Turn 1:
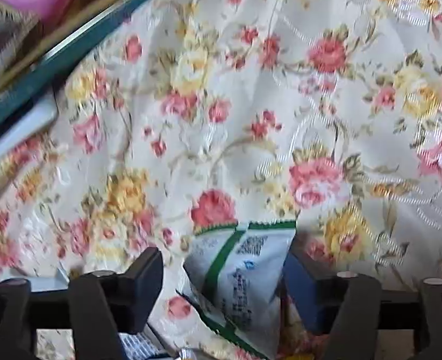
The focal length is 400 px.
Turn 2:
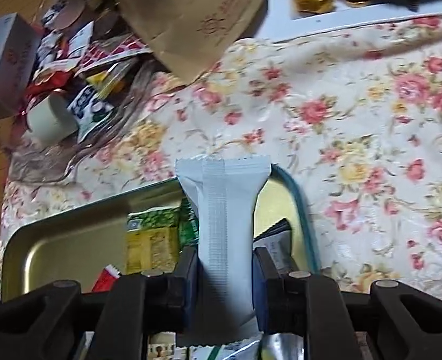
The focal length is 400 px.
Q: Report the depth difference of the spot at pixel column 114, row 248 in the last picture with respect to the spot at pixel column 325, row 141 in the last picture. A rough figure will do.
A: 5 cm.
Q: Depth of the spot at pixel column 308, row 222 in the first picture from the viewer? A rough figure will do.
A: 20 cm.
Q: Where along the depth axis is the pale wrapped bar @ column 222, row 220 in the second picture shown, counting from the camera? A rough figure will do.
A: 13 cm.
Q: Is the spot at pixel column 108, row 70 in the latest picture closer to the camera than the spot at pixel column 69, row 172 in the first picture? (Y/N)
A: N.
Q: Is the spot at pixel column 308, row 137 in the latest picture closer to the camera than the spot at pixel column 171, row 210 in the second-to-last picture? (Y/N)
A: N.
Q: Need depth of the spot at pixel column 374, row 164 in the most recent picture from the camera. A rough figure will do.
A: 28 cm.
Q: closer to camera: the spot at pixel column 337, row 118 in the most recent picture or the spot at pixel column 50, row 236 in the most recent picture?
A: The spot at pixel column 337, row 118 in the most recent picture.
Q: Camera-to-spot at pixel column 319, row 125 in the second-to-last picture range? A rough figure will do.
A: 21 cm.
